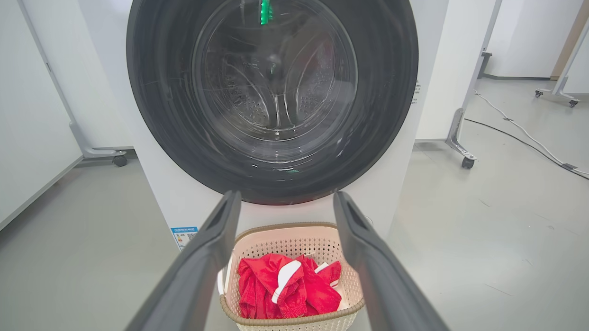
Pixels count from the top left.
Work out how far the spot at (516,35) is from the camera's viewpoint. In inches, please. I'd say 93.6 inches.
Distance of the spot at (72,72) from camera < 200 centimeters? yes
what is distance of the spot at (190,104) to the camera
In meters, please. Close to 0.413 meters.
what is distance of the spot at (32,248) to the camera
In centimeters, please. It's about 64.6 centimeters away.
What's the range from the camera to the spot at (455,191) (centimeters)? The spot at (455,191) sits about 88.4 centimeters away.
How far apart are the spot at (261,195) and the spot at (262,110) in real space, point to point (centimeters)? Around 17.0 centimeters.
